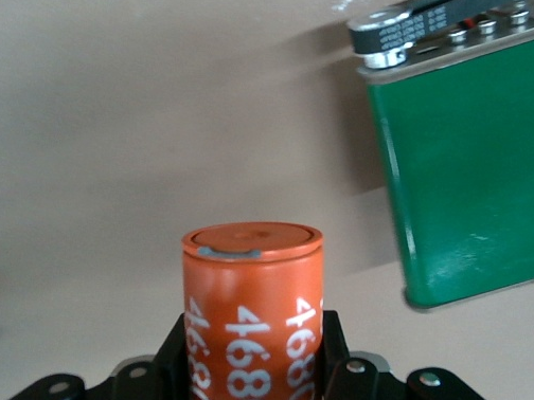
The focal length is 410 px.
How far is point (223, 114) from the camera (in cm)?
25.2
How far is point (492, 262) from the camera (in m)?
0.241
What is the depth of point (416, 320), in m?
0.363
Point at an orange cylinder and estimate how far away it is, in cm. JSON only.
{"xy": [252, 274], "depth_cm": 10.8}
